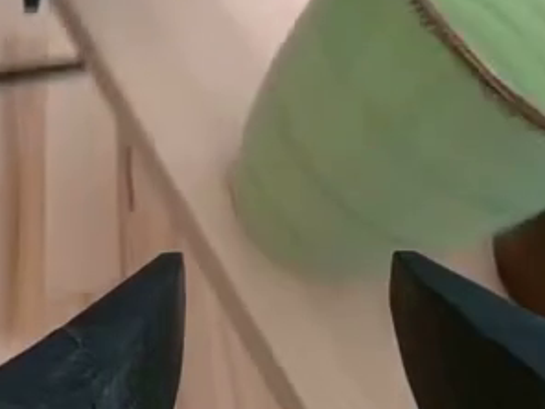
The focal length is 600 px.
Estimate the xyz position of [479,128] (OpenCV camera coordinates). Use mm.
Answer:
(46, -17, 134)

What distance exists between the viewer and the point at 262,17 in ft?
0.883

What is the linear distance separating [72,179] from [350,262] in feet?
0.691

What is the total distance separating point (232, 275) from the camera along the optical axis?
0.636 feet

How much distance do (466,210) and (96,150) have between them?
26.5 cm

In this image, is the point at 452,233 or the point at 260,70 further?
the point at 260,70

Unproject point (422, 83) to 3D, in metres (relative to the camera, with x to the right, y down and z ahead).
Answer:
(0.033, -0.027, 0.134)

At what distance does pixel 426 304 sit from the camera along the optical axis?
0.092m

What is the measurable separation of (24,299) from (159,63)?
152mm

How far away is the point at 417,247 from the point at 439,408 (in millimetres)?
92

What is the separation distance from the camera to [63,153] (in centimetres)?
35.1

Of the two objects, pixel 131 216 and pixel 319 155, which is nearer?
pixel 319 155

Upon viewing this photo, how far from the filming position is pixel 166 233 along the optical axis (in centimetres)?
36.2

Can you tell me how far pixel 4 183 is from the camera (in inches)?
12.71

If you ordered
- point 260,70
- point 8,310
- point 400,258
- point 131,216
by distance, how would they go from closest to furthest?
point 400,258 → point 260,70 → point 8,310 → point 131,216

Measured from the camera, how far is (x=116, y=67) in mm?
211

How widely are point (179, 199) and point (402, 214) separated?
0.246 feet

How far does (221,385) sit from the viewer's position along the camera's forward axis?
33.3cm

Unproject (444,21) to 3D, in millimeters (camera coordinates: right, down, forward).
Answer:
(36, -39, 127)

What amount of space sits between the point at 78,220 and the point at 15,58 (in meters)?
0.119

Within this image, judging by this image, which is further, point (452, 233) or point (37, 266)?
point (37, 266)

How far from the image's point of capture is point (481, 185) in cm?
14.7

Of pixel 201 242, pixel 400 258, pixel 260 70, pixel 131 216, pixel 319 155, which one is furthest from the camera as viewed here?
pixel 131 216
